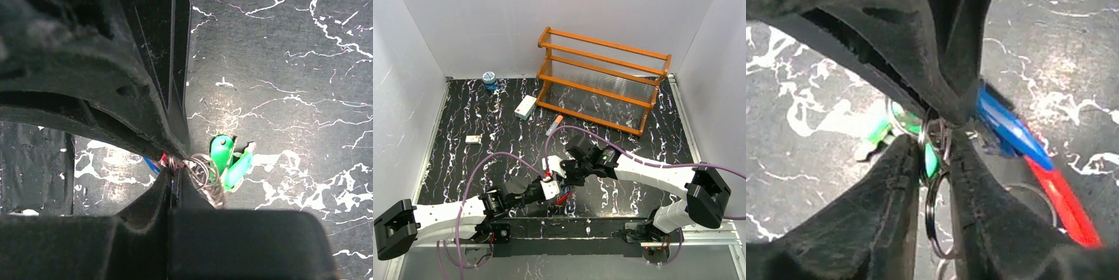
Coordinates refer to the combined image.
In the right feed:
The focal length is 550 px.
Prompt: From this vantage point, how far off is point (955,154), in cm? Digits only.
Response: 12.8

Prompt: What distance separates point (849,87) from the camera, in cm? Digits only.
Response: 27.9

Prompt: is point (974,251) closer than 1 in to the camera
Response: No.

